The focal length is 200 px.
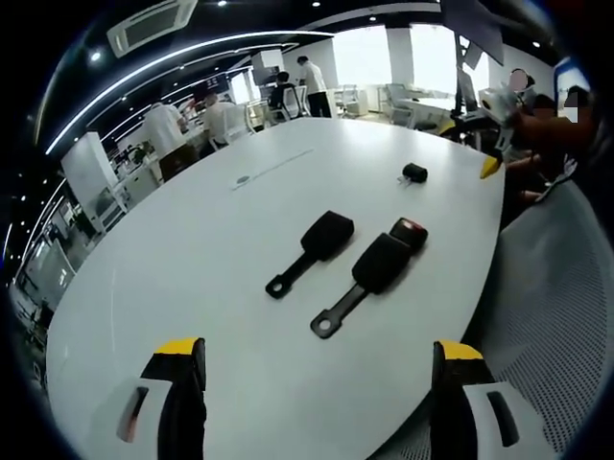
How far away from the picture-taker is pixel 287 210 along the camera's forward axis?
39.1cm

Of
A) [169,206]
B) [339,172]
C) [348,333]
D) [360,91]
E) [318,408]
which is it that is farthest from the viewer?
[360,91]

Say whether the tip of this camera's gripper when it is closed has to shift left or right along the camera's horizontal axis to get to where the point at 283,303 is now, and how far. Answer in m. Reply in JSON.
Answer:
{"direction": "left", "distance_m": 0.045}

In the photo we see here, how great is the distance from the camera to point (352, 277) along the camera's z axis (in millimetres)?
262

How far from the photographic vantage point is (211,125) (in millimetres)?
2074

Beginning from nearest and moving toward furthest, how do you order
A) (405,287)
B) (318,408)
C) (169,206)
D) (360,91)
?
(318,408) < (405,287) < (169,206) < (360,91)

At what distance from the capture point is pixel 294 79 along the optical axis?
8.256ft

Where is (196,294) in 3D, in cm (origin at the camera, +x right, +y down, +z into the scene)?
(-19.4, 8.1, 28.1)

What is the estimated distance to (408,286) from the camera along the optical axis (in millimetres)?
237

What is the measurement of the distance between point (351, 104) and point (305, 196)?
4.479m

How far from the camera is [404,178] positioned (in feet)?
1.347

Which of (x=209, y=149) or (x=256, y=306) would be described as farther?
(x=209, y=149)

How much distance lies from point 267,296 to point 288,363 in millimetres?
97

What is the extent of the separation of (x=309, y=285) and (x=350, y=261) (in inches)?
2.62

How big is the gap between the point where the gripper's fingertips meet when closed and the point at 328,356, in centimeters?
10.2

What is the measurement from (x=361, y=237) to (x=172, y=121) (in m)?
3.001

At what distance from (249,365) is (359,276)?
0.559ft

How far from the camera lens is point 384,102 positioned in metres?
3.514

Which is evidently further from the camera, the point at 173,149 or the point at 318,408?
the point at 173,149

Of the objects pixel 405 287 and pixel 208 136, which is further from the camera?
pixel 208 136

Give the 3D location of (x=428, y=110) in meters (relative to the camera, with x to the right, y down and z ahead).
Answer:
(1.136, -1.358, 1.495)

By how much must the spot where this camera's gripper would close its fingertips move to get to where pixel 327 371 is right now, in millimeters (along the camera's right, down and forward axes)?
(9, 75, 68)

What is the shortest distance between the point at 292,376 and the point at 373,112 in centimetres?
506.7

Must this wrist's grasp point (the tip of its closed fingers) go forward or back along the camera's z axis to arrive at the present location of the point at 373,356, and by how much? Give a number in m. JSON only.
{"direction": "forward", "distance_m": 0.071}

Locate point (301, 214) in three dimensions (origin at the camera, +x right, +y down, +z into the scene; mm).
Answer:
(-27, -56, 374)

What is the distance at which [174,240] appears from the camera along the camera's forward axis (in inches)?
15.77

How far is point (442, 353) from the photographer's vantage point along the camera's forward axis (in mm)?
78
